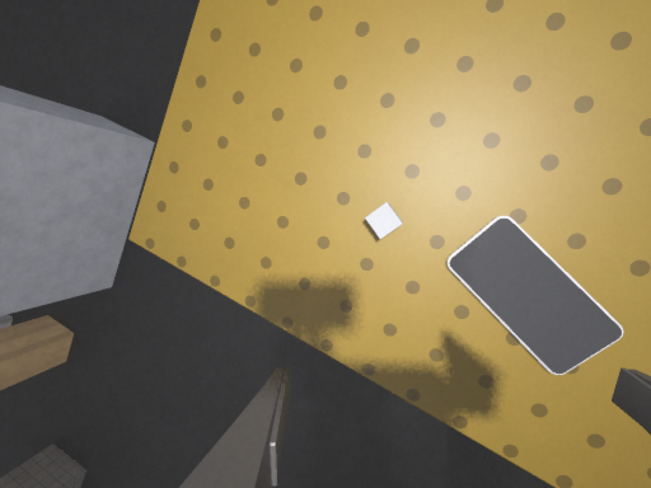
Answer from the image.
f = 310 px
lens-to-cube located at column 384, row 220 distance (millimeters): 301
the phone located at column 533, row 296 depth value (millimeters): 289
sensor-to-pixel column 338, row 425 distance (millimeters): 1250
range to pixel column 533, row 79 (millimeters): 278
